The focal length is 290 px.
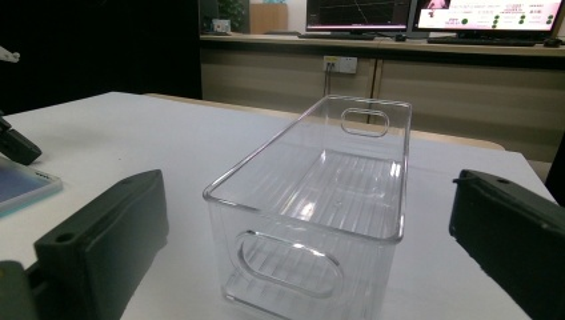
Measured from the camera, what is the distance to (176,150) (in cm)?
38.4

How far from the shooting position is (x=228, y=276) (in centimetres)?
17.3

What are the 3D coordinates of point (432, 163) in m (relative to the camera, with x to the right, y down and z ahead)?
(0.184, 0.005, 0.352)

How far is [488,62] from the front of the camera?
3.125ft

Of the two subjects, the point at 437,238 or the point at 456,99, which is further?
the point at 456,99

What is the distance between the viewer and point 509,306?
0.17 metres

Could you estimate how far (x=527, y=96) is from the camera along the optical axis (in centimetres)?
125.1

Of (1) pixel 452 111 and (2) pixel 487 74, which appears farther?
(1) pixel 452 111

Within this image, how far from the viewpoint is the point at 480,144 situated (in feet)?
1.53

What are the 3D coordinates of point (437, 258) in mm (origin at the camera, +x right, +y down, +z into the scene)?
(114, 72, 211)

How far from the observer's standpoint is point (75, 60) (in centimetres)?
110.2

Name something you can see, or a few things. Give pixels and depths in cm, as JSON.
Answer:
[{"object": "bin", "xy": [320, 200], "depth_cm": 27.8}]

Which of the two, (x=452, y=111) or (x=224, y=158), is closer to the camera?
(x=224, y=158)

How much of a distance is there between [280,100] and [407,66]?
2.264ft

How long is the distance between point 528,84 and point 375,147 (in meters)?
1.32

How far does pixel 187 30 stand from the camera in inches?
52.75

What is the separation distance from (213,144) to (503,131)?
4.840ft

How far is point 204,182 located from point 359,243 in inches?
8.60
